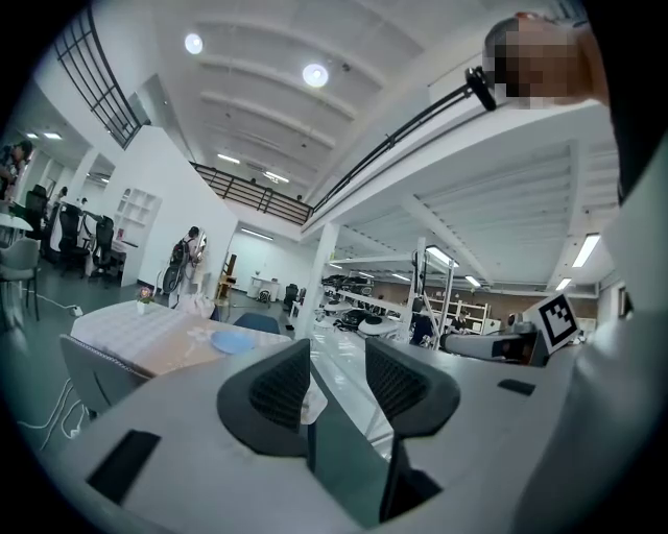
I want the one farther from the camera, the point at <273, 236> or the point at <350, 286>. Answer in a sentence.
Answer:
Of the point at <273, 236> and the point at <350, 286>, the more remote from the camera is the point at <273, 236>.
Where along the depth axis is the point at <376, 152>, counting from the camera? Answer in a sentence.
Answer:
Seen from the camera, the point at <376, 152> lies at a depth of 246 centimeters.
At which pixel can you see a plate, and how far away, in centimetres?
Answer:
<232, 340>, 75 centimeters
